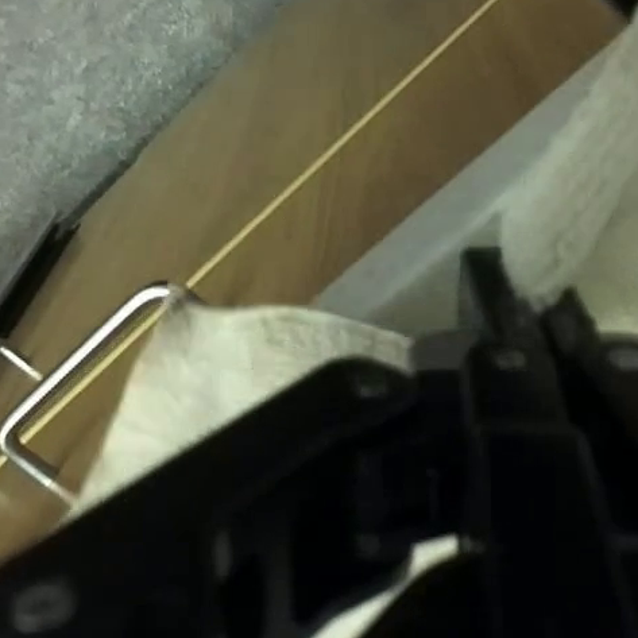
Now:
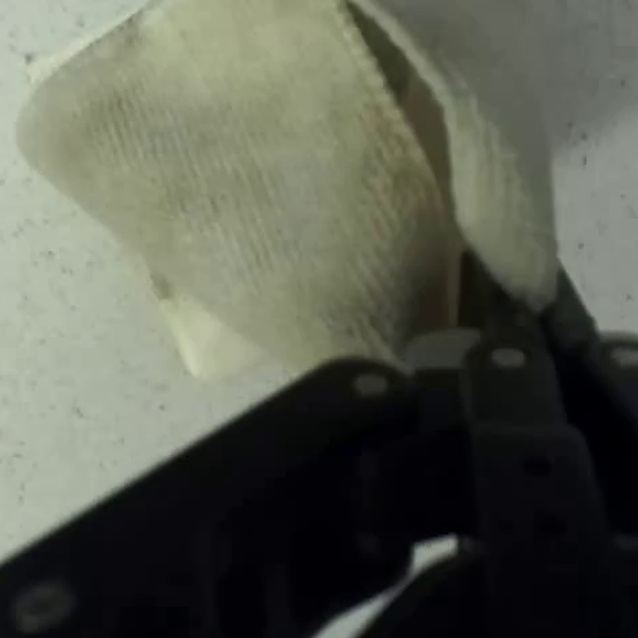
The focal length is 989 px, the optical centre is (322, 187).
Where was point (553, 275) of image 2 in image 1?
on the gripper
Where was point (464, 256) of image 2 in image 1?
moved
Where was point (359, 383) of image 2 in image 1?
on the gripper
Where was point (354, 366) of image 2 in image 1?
on the gripper
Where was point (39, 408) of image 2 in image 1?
out of view
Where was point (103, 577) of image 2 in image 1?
on the gripper
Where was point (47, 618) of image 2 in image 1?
on the gripper
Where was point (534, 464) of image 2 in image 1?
on the gripper
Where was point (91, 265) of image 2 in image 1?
out of view
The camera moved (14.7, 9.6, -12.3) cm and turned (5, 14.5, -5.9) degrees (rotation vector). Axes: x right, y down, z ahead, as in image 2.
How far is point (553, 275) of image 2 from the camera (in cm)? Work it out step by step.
In image 1: it moves with the camera, so can't triangulate
Estimated depth: about 15.3 cm
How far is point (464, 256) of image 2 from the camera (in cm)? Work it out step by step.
In image 1: it moved, so can't triangulate
Estimated depth: about 16.5 cm
